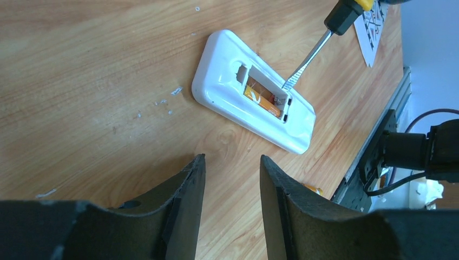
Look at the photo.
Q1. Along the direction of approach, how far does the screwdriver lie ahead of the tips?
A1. Roughly 4.6 cm

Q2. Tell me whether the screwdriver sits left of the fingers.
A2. No

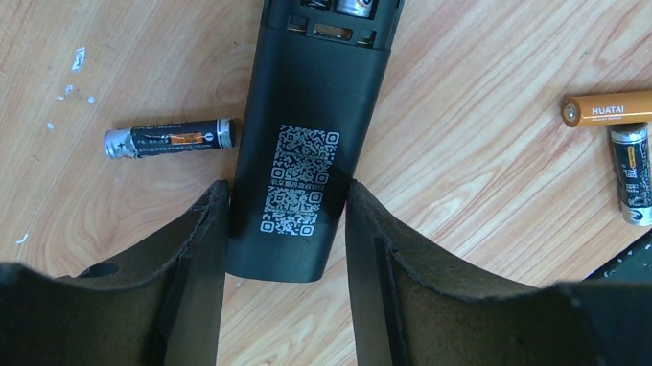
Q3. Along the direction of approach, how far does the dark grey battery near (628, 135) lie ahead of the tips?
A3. Roughly 0.7 cm

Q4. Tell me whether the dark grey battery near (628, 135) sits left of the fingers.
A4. No

